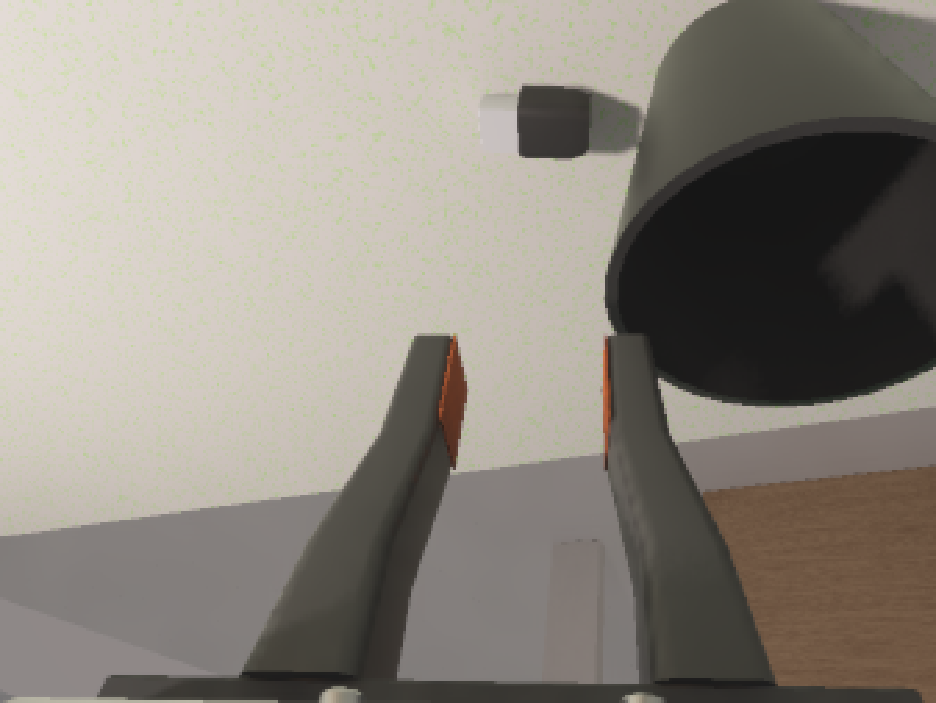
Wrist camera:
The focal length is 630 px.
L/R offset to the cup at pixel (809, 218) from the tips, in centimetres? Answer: 8.5 cm to the right or so.
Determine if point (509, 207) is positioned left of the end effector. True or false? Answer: True
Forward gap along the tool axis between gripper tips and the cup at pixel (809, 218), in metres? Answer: That'd be 0.080 m.
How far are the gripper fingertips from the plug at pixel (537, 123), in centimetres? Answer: Something like 9.7 cm.
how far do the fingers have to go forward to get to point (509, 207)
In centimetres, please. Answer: Around 11.7 cm forward.
